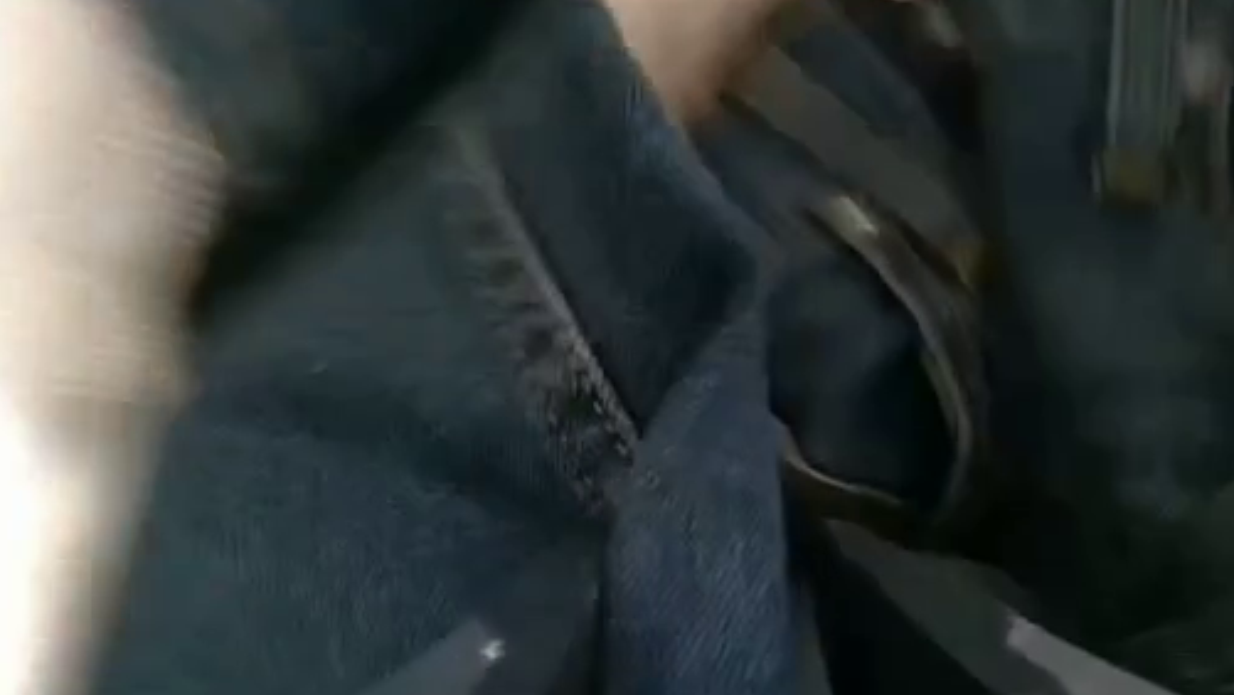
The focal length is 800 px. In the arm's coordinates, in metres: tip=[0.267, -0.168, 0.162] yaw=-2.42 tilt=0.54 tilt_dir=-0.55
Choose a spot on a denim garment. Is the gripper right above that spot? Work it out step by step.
Denim garment: at (476, 412)
Going straight down, the gripper lands at: (730, 551)
Gap right in the picture ≈ -0.039 m
Gap up in the picture ≈ 0.021 m
Picture right, in the arm's axes = (cos(yaw), sin(yaw)) = (cos(-2.42), sin(-2.42)) = (-0.751, -0.661)
Picture up, in the arm's axes = (-sin(yaw), cos(yaw)) = (0.661, -0.751)
Move = gap right × picture right + gap up × picture up = -0.039 × (-0.751, -0.661) + 0.021 × (0.661, -0.751) = (0.043, 0.010) m
Goal = tip + move = (0.267, -0.168) + (0.043, 0.010) = (0.310, -0.158) m
Distance to move = √(0.043² + 0.010²) = 0.044 m
Lined up (within 0.02 m)? 0.044 ≥ 0.02, so no
